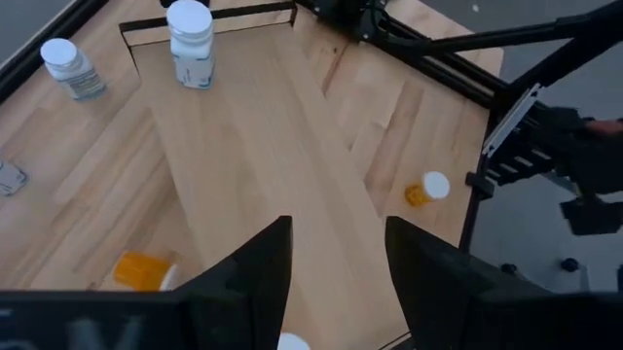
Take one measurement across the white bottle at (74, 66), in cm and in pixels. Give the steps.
Actual size ≈ 4.8 cm
Endpoints: (55, 80), (87, 59)
Size in pixels = √((87 - 55)² + (80 - 59)²) = 38 px
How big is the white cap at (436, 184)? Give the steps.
Actual size ≈ 4.4 cm
Endpoints: (436, 171), (436, 198)
Size in pixels = 198 - 171 = 27 px
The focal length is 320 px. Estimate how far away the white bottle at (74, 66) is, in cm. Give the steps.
Depth = focal length · actual size / size in pixels = 320 · 4.8 / 38 = 40.4 cm
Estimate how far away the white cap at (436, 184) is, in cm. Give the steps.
Depth = focal length · actual size / size in pixels = 320 · 4.4 / 27 = 52.1 cm
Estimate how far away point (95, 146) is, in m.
0.449
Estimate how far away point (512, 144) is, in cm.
70.2
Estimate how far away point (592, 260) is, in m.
1.624
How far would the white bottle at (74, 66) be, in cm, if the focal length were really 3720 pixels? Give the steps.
Depth = focal length · actual size / size in pixels = 3720 · 4.8 / 38 = 469.9 cm
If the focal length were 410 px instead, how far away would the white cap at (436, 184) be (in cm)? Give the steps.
Depth = focal length · actual size / size in pixels = 410 · 4.4 / 27 = 66.8 cm
